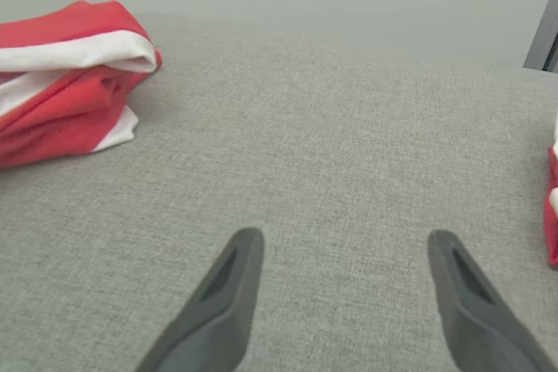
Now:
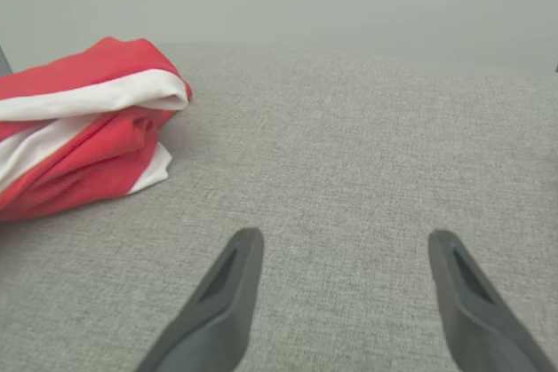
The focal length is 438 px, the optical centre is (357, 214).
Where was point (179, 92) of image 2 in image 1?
[148, 55]
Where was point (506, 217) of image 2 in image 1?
[454, 189]
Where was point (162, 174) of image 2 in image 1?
[127, 135]
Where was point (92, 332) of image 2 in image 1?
[52, 275]
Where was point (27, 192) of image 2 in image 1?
out of view
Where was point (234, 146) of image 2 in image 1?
[200, 112]
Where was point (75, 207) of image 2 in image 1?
[40, 161]
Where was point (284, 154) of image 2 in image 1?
[250, 122]
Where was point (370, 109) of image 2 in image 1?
[336, 87]
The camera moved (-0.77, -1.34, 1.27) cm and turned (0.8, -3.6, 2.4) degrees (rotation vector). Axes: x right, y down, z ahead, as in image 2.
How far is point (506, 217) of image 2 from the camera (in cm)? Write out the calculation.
Match in image 1: (454, 189)
Lens distortion: small
Without the rotation = (454, 189) rotated by (-0.8, 3.6, -2.4) degrees = (482, 190)
Disparity in y = 190 − 217 = -27 px
Pixels from centre = 190 − 214 = -24 px
Depth = (focal length × move down − pixels from centre × move ahead) ÷ disparity = (438 × (-1.34) − (-24) × 1.27) ÷ (-27) = (-586.92 − (-30.48)) ÷ (-27) = -556.44 ÷ (-27) = 20.6 cm
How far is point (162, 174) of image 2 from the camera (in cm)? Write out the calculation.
Match in image 1: (127, 135)
Lens distortion: small
Without the rotation = (127, 135) rotated by (-0.8, 3.6, -2.4) degrees = (159, 152)
Disparity in y = 152 − 174 = -22 px
Pixels from centre = 152 − 214 = -62 px
Depth = (focal length × move down − pixels from centre × move ahead) ÷ disparity = (438 × (-1.34) − (-62) × 1.27) ÷ (-22) = (-586.92 − (-78.74)) ÷ (-22) = -508.18 ÷ (-22) = 23.1 cm
